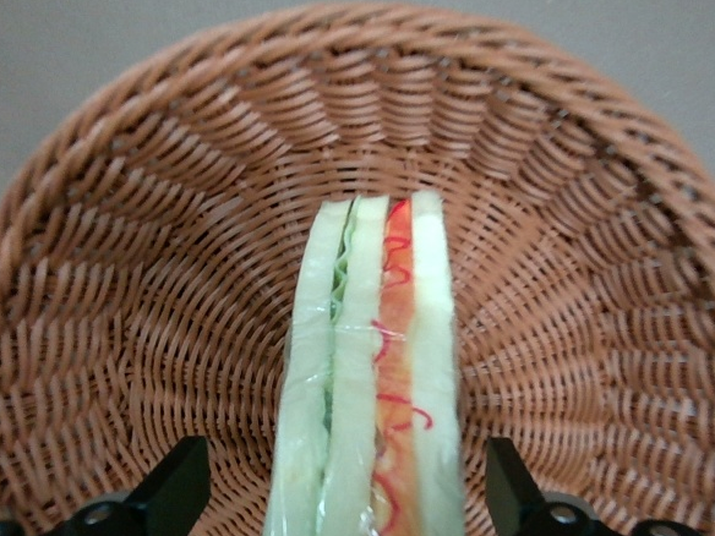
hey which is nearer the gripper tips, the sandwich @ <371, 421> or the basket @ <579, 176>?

sandwich

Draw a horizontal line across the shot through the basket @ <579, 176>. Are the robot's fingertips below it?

yes

